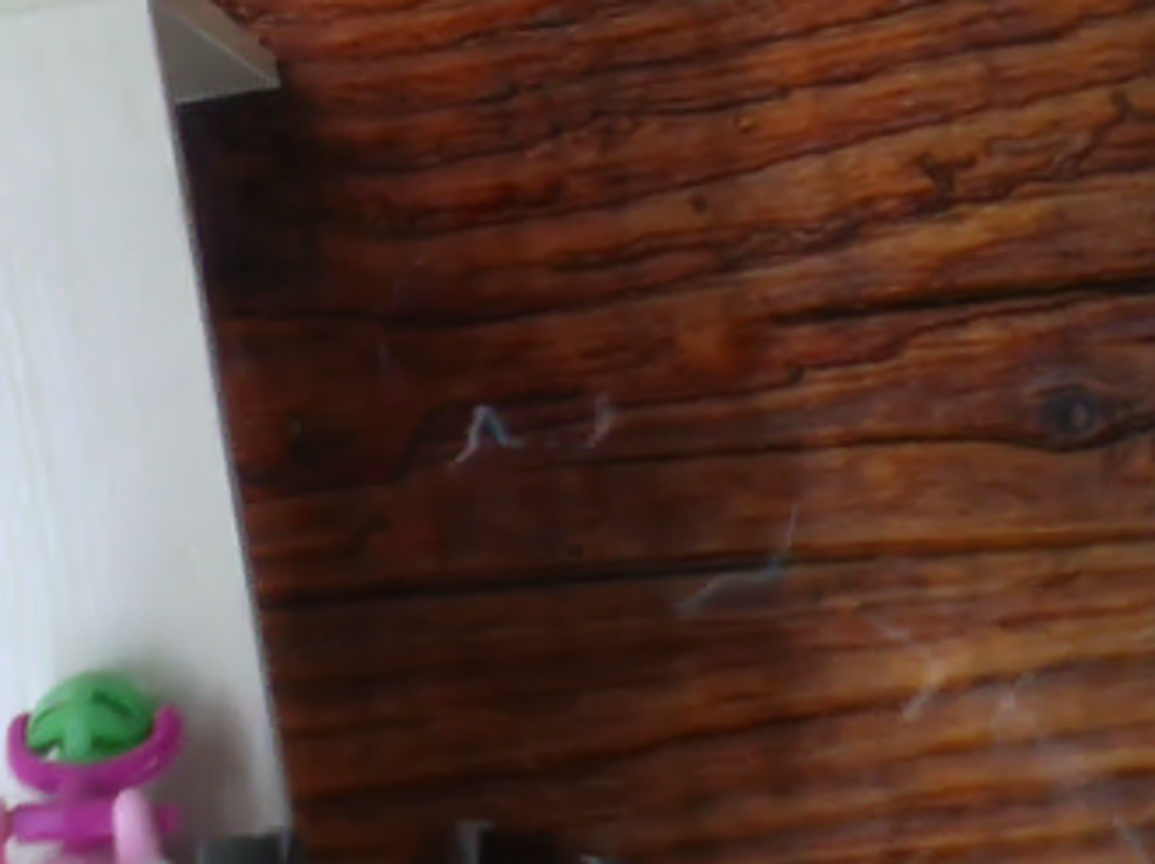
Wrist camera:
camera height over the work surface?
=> About 60.5 cm.
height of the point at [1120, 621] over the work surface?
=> About 0.0 cm.
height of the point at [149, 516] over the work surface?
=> About 26.3 cm.
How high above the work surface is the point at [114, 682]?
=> About 27.7 cm.
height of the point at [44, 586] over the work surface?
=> About 26.3 cm.
